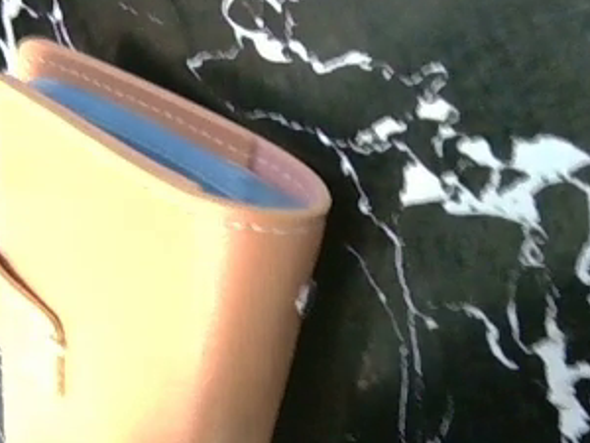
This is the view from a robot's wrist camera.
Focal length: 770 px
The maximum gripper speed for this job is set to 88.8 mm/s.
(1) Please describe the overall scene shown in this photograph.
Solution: A tan, leather-like item with stitched edges and a blue layer inside occupies the left side of the view. It rests on a dark surface with irregular white veins that resembles marble.
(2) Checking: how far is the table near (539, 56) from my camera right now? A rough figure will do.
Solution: Looks like 0.09m.
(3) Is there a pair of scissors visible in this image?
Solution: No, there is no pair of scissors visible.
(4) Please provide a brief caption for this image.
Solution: A tan stitched item with a blue interior lies on a dark, white-veined surface.
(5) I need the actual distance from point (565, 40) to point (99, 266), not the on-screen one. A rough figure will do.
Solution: Roughly 0.07m.
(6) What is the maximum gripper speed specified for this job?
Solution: 88.8 mm/s
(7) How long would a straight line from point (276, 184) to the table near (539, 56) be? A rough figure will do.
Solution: About 0.04m apart.
